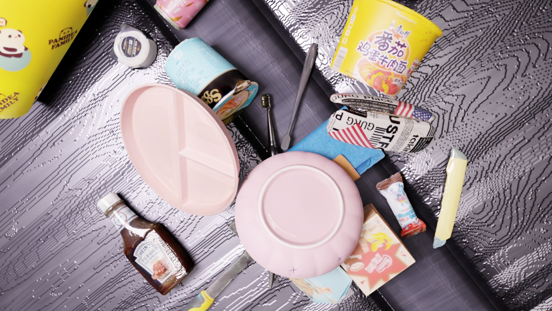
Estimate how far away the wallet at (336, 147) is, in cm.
64.0
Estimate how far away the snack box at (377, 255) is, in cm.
62.6
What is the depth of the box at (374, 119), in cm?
60.4
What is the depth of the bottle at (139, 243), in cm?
68.5
